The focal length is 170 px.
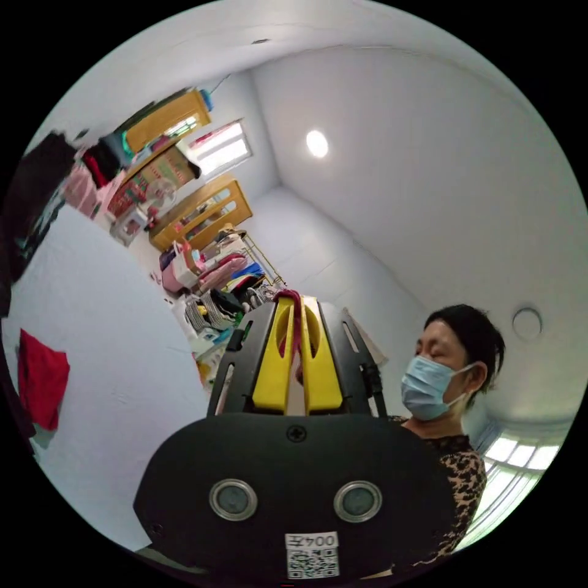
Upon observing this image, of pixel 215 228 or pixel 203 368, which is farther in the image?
pixel 215 228

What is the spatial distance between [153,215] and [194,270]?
135.8cm

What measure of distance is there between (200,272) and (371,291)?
2.778m

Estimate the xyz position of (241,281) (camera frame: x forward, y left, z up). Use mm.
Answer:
(2419, 802, 270)

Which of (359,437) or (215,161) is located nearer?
(359,437)

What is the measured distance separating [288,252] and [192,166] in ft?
7.535

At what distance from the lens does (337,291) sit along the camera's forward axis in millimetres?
2617

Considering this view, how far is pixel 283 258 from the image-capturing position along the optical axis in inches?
119.15

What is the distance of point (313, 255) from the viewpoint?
2.959 m

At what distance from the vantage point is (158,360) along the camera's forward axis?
0.679 metres

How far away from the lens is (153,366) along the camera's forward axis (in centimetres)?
62.1

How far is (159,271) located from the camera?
2.541m

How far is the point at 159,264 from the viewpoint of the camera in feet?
8.611

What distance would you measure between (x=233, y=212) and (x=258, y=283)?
1885mm

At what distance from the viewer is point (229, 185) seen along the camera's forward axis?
9.065 feet

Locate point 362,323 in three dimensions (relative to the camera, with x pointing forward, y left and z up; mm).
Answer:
(2348, -930, -327)

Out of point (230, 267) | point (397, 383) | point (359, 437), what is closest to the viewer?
point (359, 437)

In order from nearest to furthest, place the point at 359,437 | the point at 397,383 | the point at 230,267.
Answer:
1. the point at 359,437
2. the point at 397,383
3. the point at 230,267

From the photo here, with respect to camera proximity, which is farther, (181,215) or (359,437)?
(181,215)

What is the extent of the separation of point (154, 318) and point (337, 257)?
8.835 ft

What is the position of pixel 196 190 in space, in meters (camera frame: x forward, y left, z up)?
(2.763, 2.063, 2.234)

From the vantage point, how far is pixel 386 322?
89.81 inches

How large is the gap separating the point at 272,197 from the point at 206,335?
3575 mm
